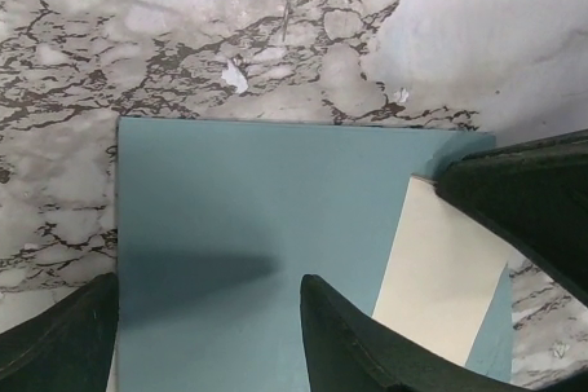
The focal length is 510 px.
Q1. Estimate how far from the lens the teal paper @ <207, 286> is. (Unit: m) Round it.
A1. 0.16 metres

